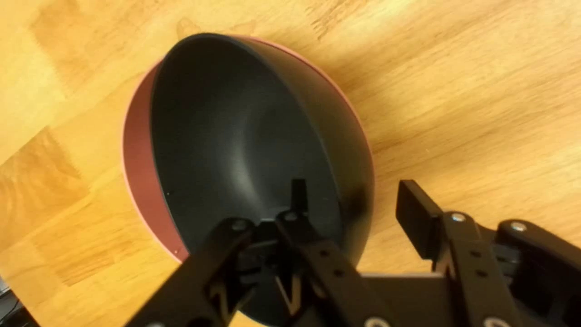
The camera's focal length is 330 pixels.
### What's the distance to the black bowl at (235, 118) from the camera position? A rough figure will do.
About 23 cm.

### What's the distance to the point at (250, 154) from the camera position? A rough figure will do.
About 25 cm.

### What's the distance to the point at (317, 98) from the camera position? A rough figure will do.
About 14 cm.

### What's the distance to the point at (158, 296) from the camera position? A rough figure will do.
About 8 cm.

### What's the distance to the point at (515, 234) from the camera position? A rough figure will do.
About 11 cm.

